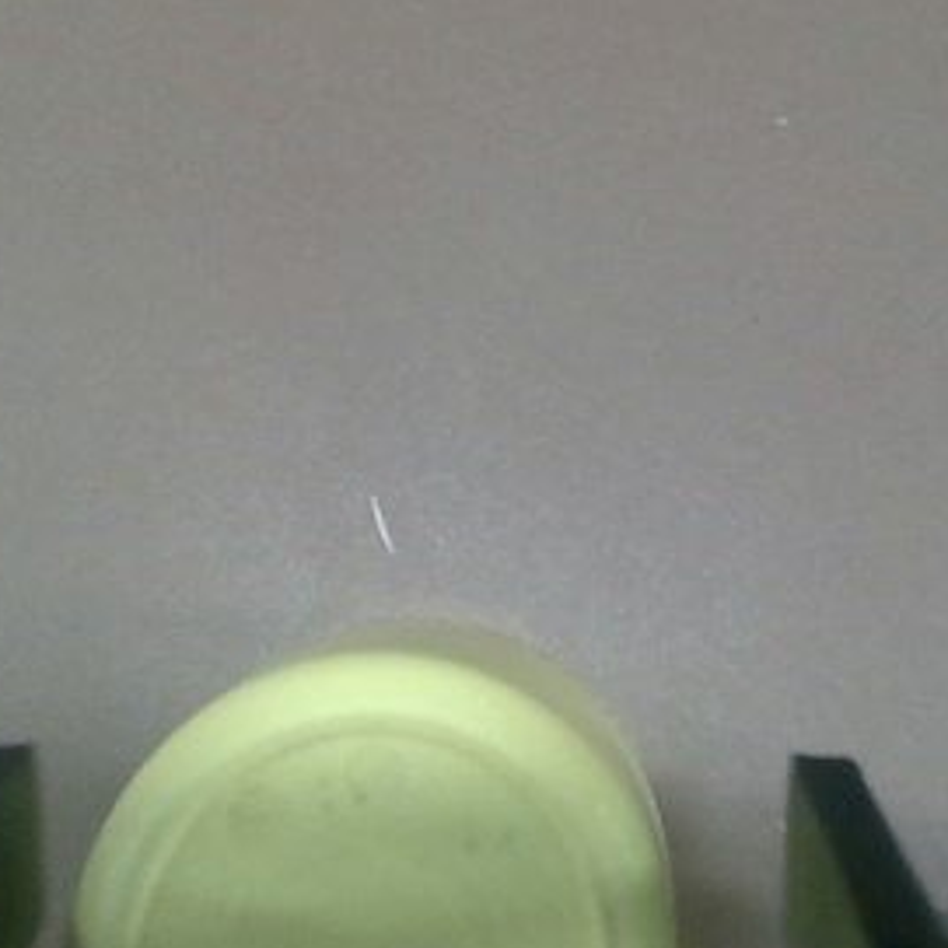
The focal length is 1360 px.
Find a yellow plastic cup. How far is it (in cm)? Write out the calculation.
Position in the image: (372, 914)
Opposite edges: (82, 883), (666, 883)
Size in the image = 666 − 82 = 584 px
True size ≈ 5.5 cm
Depth = focal length × true size ÷ size in the image = 1360 × 5.5 ÷ 584 = 12.8 cm
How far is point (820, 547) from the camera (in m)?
0.217
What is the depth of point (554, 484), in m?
0.219
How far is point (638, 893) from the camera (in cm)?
12.6
